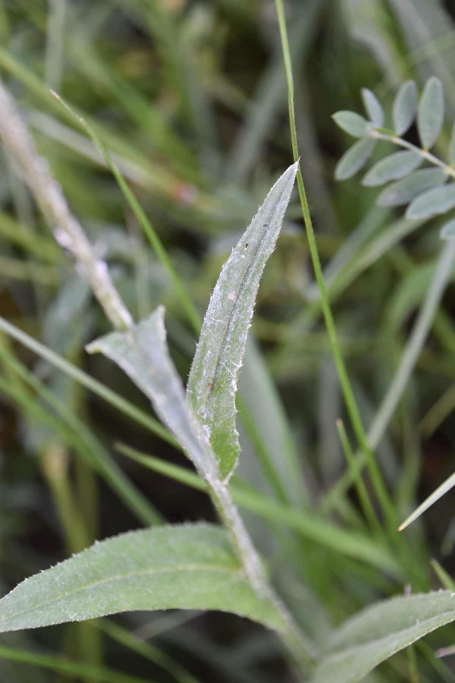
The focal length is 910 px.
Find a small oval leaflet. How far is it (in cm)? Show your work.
Location: (430, 112)
Edges: (427, 149), (434, 76)
Size in the image = sqrt((434 - 427)^2 + (149 - 76)^2) = 73 px
Real size ≈ 1.2 cm
Distance from the camera = focal length * real size / size in the image = 910 * 1.2 / 73 = 15.0 cm
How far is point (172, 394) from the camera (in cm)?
12.9
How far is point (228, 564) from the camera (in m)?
0.138
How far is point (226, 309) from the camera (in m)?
0.108
